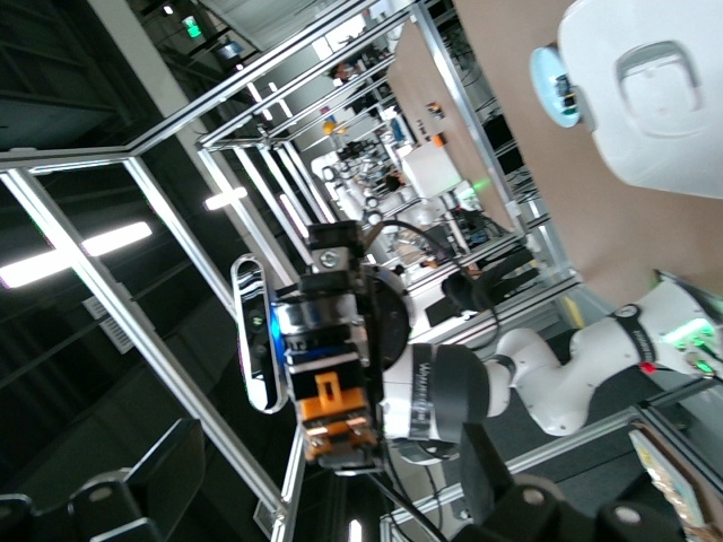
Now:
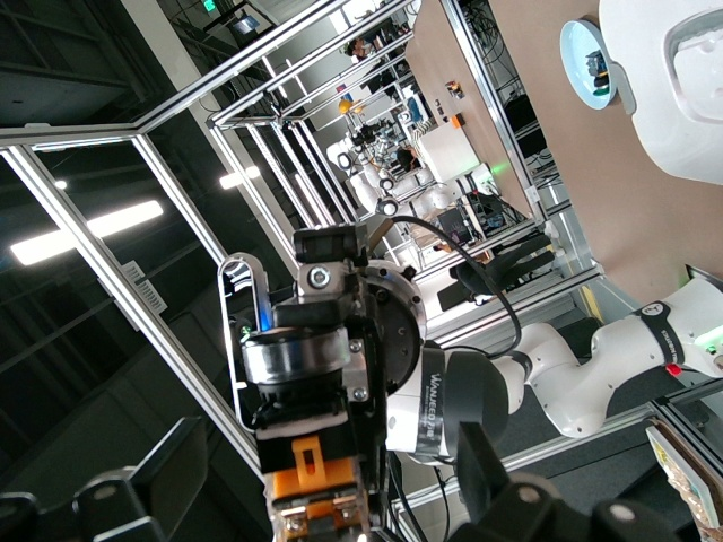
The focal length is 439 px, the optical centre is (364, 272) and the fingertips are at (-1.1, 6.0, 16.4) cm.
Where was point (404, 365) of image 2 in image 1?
[397, 345]
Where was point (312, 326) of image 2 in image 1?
[327, 290]
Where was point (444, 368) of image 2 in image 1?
[432, 358]
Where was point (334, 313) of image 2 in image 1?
[345, 280]
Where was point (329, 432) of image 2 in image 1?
[344, 367]
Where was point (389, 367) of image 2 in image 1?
[384, 345]
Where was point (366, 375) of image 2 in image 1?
[367, 345]
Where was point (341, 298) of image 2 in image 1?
[349, 272]
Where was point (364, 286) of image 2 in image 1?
[363, 271]
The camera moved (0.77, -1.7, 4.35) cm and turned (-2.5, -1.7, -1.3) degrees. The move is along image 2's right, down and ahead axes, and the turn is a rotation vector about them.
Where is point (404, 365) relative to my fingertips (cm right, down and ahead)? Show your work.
Same point in image 1: (397, 345)
Lens distortion: small
Without the rotation = (397, 345) rotated by (2.5, 1.7, 1.3) degrees = (408, 326)
Parallax in y = 326 − 365 = -39 px
Pixels from centre = 326 − 272 = 54 px
Depth = (focal length × move down − pixels from centre × move ahead) / parallax = (439 × (-1.7) − 54 × 4.35) / (-39) = (-746.3 − 234.9) / (-39) = -981.2 / (-39) = 25.2 cm
Right of the camera = (x − centre x) × depth / focal length = (404 − 364) × 25.2 / 439 = 2.3 cm
Down from the camera = (y − centre y) × depth / focal length = (365 − 272) × 25.2 / 439 = 5.3 cm
From the fingertips = (right, down, depth) − fingertips = (2.3, 5.3, 25.2) − (-1.1, 6.0, 16.4) = (3.4, -0.7, 8.8) cm
If I closed now, would that point be between the fingertips? no
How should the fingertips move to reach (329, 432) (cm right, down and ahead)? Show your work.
Same point in image 1: (344, 367)
Lens distortion: small
Without the rotation = (344, 367) rotated by (2.5, 1.7, 1.3) degrees = (355, 347)
Parallax in y = 347 − 432 = -85 px
Pixels from centre = 347 − 272 = 75 px
Depth = (focal length × move down − pixels from centre × move ahead) / parallax = (439 × (-1.7) − 75 × 4.35) / (-85) = (-746.3 − 326.25) / (-85) = -1072.55 / (-85) = 12.6 cm
Right of the camera = (x − centre x) × depth / focal length = (329 − 364) × 12.6 / 439 = -1.0 cm
Down from the camera = (y − centre y) × depth / focal length = (432 − 272) × 12.6 / 439 = 4.6 cm
From the fingertips = (right, down, depth) − fingertips = (-1.0, 4.6, 12.6) − (-1.1, 6.0, 16.4) = (0.1, -1.4, -3.8) cm
If I closed now, would that point be between the fingertips? maybe
